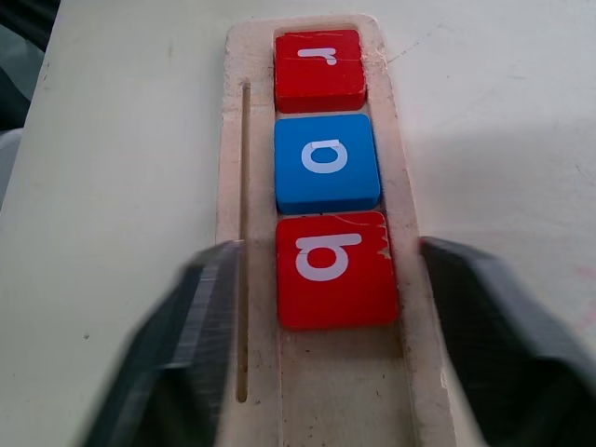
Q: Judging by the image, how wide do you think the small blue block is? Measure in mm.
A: 31
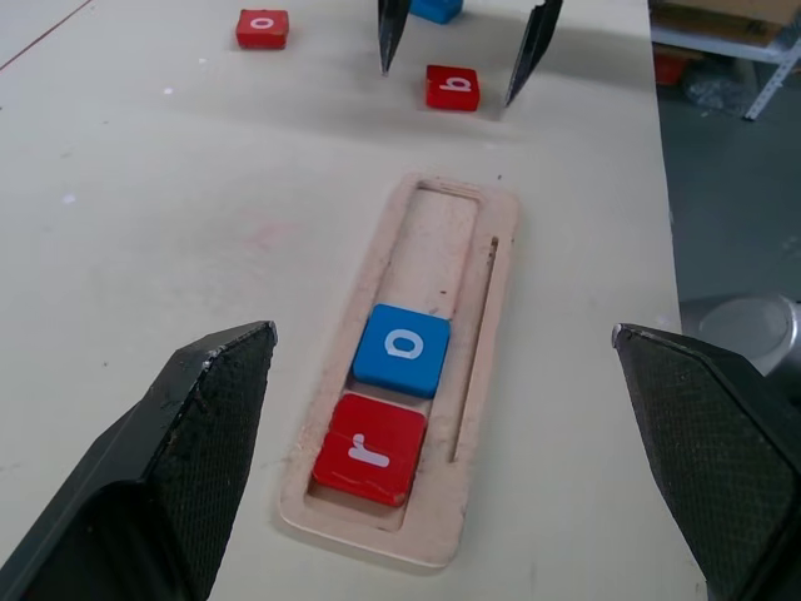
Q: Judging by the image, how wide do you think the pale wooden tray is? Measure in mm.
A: 59
